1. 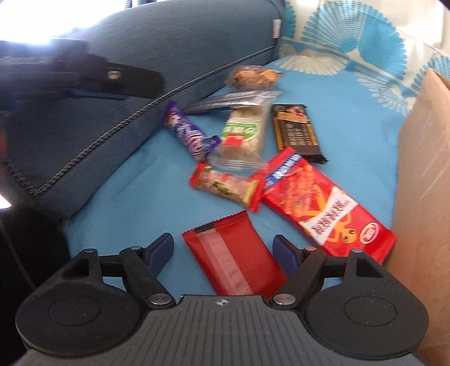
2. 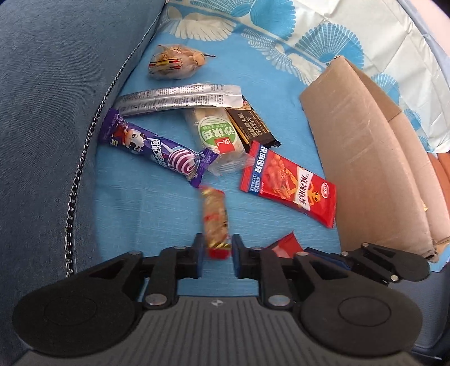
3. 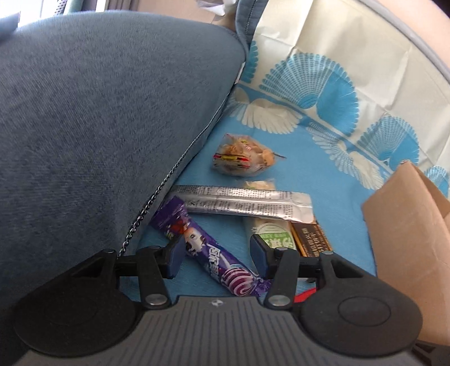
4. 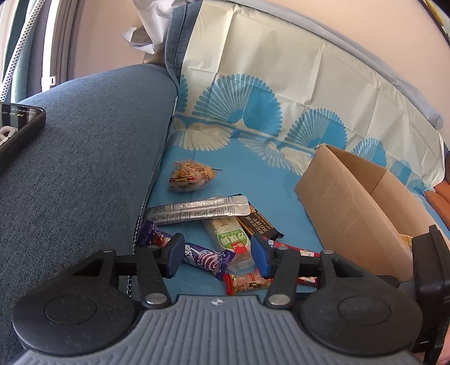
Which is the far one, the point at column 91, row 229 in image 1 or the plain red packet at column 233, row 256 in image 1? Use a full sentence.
Given the point at column 91, row 229 in image 1 and the plain red packet at column 233, row 256 in image 1, the farther one from the lens is the point at column 91, row 229 in image 1.
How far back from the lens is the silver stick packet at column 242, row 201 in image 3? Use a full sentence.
The silver stick packet at column 242, row 201 in image 3 is at a depth of 20.3cm.
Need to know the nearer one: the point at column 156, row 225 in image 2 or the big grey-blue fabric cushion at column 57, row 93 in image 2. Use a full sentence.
The nearer to the camera, of the point at column 156, row 225 in image 2 and the big grey-blue fabric cushion at column 57, row 93 in image 2, is the big grey-blue fabric cushion at column 57, row 93 in image 2.
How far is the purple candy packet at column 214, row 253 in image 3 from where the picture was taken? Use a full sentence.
The distance between the lens and the purple candy packet at column 214, row 253 in image 3 is 16.3cm.
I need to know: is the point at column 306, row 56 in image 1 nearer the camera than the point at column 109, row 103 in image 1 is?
No
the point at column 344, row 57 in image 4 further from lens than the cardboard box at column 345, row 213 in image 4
Yes
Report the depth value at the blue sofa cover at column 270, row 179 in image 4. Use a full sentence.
The blue sofa cover at column 270, row 179 in image 4 lies at roughly 47.1cm from the camera.
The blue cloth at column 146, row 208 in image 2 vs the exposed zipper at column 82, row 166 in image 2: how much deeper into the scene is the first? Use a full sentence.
The range offset of the blue cloth at column 146, row 208 in image 2 beyond the exposed zipper at column 82, row 166 in image 2 is 4.1cm.
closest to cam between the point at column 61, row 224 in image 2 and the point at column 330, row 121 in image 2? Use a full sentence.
Of the point at column 61, row 224 in image 2 and the point at column 330, row 121 in image 2, the camera is closer to the point at column 61, row 224 in image 2.
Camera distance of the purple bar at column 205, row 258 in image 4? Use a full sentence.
Seen from the camera, the purple bar at column 205, row 258 in image 4 lies at a depth of 23.4cm.
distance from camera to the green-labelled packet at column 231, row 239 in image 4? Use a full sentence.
From where the picture was taken, the green-labelled packet at column 231, row 239 in image 4 is about 26.4cm away.
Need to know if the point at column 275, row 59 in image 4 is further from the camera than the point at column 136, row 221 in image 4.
Yes
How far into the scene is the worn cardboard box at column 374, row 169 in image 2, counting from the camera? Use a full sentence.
The z-distance from the camera to the worn cardboard box at column 374, row 169 in image 2 is 21.5cm.
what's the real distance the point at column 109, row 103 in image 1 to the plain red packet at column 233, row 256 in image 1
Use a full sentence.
Between the point at column 109, row 103 in image 1 and the plain red packet at column 233, row 256 in image 1, the distance is 20.0cm.
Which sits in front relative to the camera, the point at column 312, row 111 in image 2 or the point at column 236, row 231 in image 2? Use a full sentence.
For the point at column 312, row 111 in image 2 versus the point at column 236, row 231 in image 2, closer to the camera is the point at column 236, row 231 in image 2.
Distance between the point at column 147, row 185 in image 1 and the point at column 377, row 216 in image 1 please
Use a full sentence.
The distance of the point at column 147, row 185 in image 1 from the point at column 377, row 216 in image 1 is about 24.1cm.
